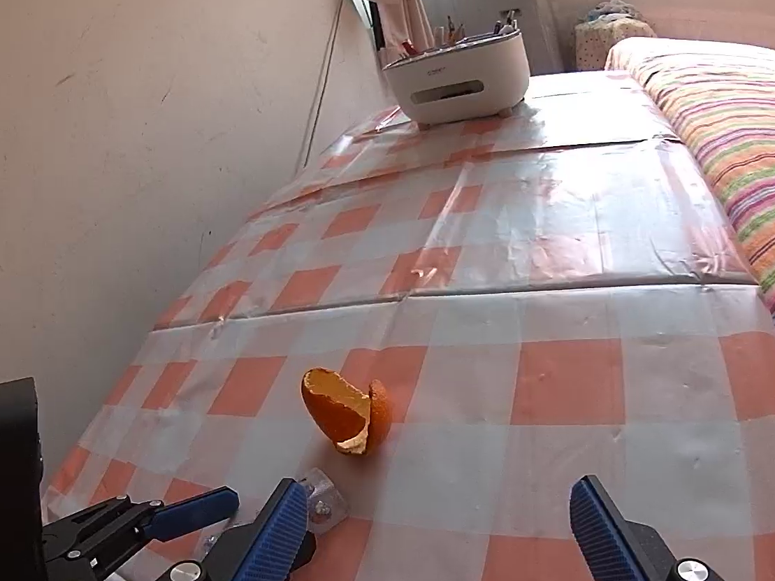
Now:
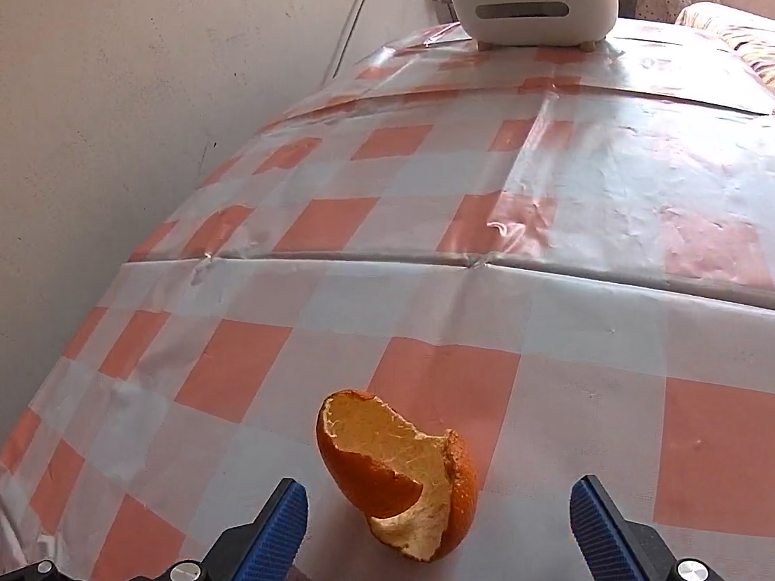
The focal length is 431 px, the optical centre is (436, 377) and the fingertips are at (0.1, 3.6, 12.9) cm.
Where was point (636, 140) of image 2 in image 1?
[527, 189]
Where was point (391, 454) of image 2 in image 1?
[343, 398]
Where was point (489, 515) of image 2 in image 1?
[407, 434]
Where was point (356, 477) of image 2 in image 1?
[323, 411]
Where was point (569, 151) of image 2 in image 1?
[475, 209]
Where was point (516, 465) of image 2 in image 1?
[425, 406]
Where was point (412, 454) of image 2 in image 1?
[359, 402]
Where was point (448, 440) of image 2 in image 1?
[372, 385]
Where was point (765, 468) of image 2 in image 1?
[594, 384]
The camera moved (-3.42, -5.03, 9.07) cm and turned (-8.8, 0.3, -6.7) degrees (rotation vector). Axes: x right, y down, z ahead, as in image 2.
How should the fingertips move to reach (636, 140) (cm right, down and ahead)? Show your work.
Same point in image 1: (527, 189)
Lens distortion: too large to triangulate
Estimated depth ≈ 23.5 cm
Right of the camera ≈ 13.4 cm
Down from the camera ≈ -15.9 cm
From the fingertips = (right, down, depth) − fingertips = (13.4, -15.9, 23.5) − (0.1, 3.6, 12.9) = (13.3, -19.5, 10.6) cm
Between the fingers? no
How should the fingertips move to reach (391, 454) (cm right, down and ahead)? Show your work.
Same point in image 1: (343, 398)
Lens distortion: small
With the camera's turn undone = (343, 398) rotated by (8.8, -0.3, 6.7) degrees = (342, 321)
Shift in y = 321 − 454 = -133 px
Pixels from centre = 321 − 377 = -56 px
Depth = (focal length × move down − pixels from centre × move ahead) ÷ shift = (431 × (-5.03) − (-56) × 9.07) ÷ (-133) = (-2167.93 − (-507.92)) ÷ (-133) = -1660.01 ÷ (-133) = 12.5 cm
Right of the camera = (x − centre x) × depth ÷ focal length = (391 − 436) × 12.5 ÷ 431 = -1.3 cm
Down from the camera = (y − centre y) × depth ÷ focal length = (454 − 377) × 12.5 ÷ 431 = 2.2 cm
From the fingertips = (right, down, depth) − fingertips = (-1.3, 2.2, 12.5) − (0.1, 3.6, 12.9) = (-1.4, -1.4, -0.4) cm
Between the fingers? maybe
